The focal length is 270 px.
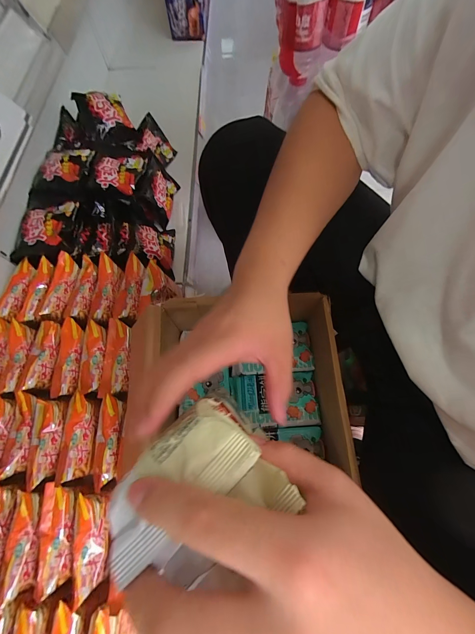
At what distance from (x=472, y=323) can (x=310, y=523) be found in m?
0.224

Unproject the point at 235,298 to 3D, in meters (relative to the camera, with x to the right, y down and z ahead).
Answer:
(-0.002, -0.016, 0.230)

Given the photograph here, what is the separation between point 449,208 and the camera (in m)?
0.233

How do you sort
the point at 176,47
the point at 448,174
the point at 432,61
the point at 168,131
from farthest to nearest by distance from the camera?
1. the point at 168,131
2. the point at 176,47
3. the point at 448,174
4. the point at 432,61

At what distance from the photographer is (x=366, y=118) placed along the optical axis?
0.836 ft

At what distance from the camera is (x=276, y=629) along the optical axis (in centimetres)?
10.0

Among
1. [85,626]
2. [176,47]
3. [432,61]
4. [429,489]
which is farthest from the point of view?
[176,47]

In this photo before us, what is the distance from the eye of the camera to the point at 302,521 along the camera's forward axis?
123mm

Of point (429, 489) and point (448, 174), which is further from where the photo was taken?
point (429, 489)

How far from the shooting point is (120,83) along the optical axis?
100.2 centimetres

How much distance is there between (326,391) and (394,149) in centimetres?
34.1

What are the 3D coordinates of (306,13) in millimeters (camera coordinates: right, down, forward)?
(93, -409, 365)

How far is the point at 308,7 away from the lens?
36.0 centimetres

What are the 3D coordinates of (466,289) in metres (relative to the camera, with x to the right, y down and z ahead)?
(0.199, -0.023, 0.236)

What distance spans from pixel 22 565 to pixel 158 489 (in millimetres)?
460

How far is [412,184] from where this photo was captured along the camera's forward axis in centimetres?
27.9

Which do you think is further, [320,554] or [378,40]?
[378,40]

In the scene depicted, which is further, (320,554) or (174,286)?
(174,286)

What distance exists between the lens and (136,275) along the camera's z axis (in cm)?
56.5

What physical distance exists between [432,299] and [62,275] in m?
0.622

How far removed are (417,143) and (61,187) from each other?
685mm

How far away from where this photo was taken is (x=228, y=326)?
8.23 inches

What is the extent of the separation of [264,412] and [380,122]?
1.275 feet
